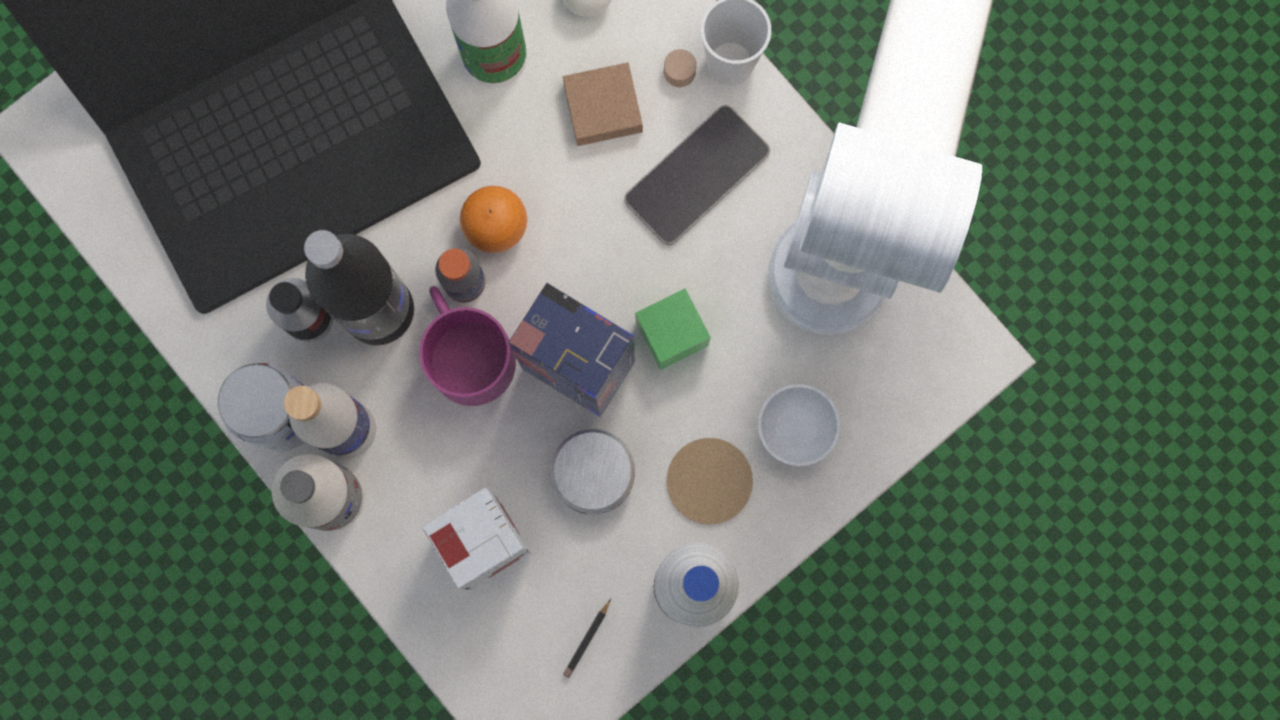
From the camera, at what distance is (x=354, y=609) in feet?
8.121

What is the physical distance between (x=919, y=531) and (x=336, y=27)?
1.223 meters

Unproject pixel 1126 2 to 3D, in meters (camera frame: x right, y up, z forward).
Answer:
(0.774, 0.569, 2.613)

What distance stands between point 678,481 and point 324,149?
1.663ft

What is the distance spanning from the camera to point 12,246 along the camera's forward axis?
8.393 ft

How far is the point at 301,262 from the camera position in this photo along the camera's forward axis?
5.603ft

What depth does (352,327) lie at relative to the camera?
1.593m

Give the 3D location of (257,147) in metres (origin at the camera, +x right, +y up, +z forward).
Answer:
(-0.401, 0.223, 1.720)

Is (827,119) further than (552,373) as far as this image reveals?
Yes

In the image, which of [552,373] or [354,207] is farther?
[354,207]

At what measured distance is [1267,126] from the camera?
2.582 m

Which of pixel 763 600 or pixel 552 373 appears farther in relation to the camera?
pixel 763 600

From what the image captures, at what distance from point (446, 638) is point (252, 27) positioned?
0.662 m

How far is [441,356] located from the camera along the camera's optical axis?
1.695 metres

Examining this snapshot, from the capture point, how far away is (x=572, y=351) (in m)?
1.520

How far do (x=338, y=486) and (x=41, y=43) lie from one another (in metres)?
0.528

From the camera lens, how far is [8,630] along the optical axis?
2472 mm
